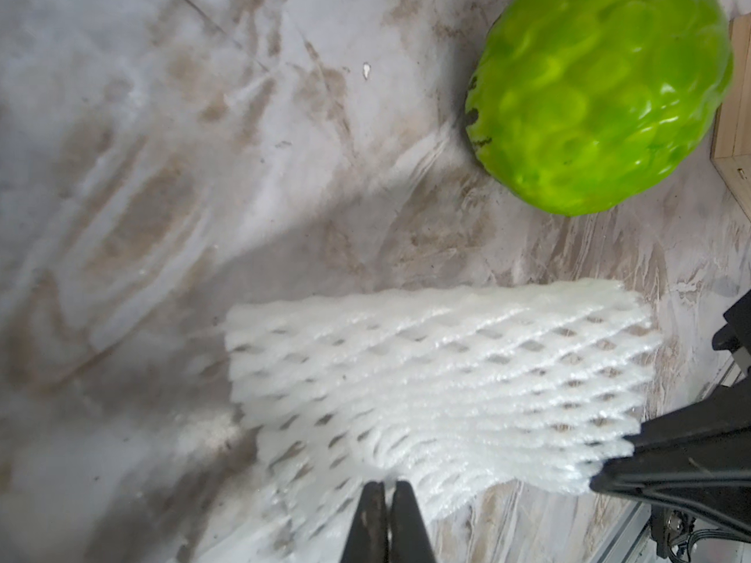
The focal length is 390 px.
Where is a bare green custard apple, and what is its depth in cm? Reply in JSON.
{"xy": [599, 80], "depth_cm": 10.3}
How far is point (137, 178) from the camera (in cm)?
8.4
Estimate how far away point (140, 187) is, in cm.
8.5
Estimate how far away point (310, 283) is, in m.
0.11
